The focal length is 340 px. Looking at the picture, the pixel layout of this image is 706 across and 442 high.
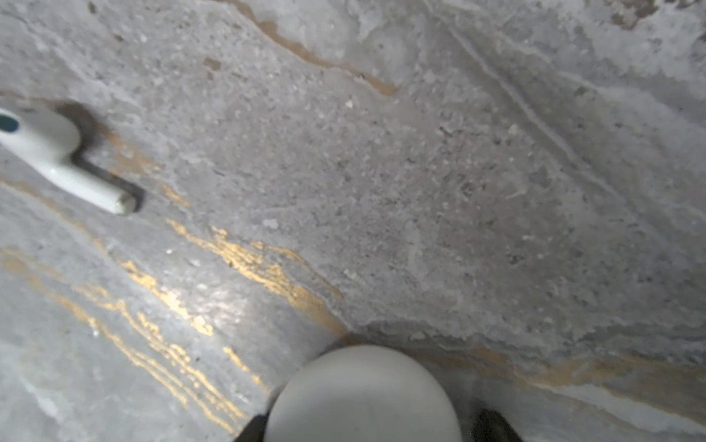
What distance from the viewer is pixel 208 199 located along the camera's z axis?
96 mm

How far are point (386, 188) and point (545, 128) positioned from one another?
0.04 meters

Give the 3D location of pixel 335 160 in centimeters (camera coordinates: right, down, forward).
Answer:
(-0.4, -1.5, 9.3)

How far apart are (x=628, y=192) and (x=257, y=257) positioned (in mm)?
103

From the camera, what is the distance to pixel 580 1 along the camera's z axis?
0.288ft

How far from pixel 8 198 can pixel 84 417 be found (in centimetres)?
6.0

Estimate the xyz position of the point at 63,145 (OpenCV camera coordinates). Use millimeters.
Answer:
(-71, -17, 91)

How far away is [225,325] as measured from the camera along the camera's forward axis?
97 mm

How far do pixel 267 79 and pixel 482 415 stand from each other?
0.337 feet

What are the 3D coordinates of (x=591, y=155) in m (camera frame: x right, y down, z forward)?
(0.065, -0.017, 0.089)

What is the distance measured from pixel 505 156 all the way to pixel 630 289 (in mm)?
50

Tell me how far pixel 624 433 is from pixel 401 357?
0.07 meters

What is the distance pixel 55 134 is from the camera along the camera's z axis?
3.51 inches

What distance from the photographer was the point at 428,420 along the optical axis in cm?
7.6

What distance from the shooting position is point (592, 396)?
0.09m

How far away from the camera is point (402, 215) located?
0.09m

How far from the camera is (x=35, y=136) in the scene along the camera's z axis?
3.35 inches

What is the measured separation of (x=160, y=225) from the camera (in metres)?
0.10
